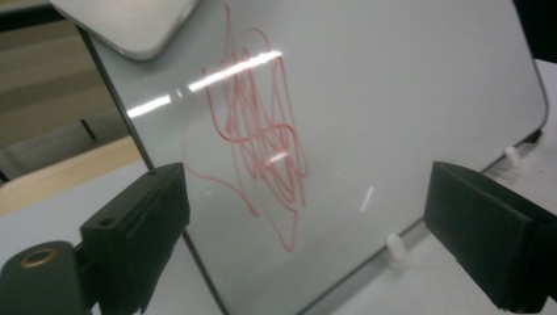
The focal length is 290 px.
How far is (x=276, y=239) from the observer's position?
18.2 cm

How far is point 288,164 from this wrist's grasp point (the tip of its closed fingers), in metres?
0.074

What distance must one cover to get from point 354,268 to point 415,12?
0.214 m

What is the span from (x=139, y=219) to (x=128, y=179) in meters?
0.301

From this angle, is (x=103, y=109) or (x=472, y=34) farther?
(x=103, y=109)

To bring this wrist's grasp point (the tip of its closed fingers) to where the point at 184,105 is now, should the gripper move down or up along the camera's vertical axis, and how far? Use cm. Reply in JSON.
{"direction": "up", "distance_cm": 3.8}

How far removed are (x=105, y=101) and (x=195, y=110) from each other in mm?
1201

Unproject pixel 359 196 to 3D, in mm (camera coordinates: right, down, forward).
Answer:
(59, 28, 209)

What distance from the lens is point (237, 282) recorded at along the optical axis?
171 millimetres

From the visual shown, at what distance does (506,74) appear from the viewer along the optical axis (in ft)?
0.938

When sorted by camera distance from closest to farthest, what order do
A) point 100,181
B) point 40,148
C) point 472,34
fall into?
point 472,34 < point 100,181 < point 40,148

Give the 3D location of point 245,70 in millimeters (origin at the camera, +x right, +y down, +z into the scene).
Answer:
(-21, -55, 179)

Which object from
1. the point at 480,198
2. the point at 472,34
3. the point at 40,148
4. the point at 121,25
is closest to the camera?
the point at 480,198

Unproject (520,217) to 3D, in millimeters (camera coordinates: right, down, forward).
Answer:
(53, 13, 62)

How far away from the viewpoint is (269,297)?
0.180 metres

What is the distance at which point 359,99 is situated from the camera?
0.211 m

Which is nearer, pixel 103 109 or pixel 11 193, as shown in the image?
pixel 11 193

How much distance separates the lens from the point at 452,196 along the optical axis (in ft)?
0.265

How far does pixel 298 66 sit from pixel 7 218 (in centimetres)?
34.2

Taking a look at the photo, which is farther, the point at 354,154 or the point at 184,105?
the point at 354,154

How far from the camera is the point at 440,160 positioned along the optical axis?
243mm

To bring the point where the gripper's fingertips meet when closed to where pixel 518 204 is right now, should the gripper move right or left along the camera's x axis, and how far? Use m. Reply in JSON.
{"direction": "right", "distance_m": 0.047}

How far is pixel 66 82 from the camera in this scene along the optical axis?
107.6cm

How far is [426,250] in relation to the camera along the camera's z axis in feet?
0.792

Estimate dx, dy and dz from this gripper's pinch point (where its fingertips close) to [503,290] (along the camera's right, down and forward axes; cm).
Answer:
(4.3, 2.3, -4.8)

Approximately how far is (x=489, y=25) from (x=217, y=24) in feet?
0.893

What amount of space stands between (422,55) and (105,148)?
0.411 metres
